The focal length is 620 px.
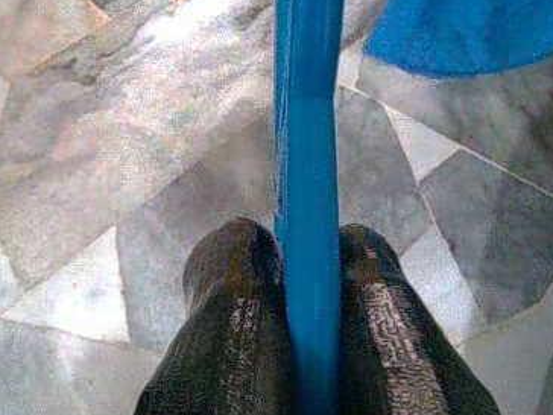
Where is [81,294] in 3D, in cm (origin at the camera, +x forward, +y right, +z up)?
(77.6, -25.1, -11.1)

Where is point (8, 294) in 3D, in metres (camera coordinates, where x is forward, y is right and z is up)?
(0.767, -0.343, -0.111)

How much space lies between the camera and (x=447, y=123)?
3.150ft

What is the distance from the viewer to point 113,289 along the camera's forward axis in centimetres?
78.4

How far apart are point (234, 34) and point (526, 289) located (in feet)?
1.924

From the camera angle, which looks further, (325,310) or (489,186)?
(489,186)

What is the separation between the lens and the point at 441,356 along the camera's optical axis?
0.216 ft

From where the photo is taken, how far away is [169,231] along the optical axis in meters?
0.828

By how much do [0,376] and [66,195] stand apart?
255 mm

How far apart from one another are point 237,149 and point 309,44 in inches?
32.44

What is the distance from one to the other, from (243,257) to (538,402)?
800 mm

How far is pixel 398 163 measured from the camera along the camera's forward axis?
915mm

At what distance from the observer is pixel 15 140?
0.873m

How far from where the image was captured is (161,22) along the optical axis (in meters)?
1.006

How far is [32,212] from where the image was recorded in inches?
32.41

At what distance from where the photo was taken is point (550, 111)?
0.990 meters

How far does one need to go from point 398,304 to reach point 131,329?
73.2 centimetres

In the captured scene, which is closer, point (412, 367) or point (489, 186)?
point (412, 367)

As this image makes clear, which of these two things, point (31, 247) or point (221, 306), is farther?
point (31, 247)

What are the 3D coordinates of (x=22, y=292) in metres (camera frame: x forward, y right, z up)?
(0.770, -0.327, -0.109)
